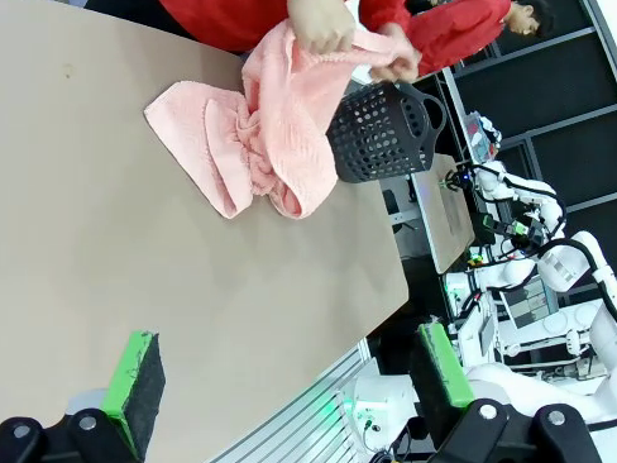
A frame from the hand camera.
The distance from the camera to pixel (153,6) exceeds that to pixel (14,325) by 32.9 centimetres.
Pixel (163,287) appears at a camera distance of 53.3 centimetres.
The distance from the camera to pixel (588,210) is 418.7 centimetres.
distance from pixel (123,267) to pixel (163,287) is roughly 6.3 centimetres
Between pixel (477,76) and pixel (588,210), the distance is 186.9 centimetres.
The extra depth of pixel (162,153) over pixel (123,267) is 9.2 centimetres.
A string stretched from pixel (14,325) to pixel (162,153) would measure 30.4 centimetres.
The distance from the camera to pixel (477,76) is 457.1 centimetres.
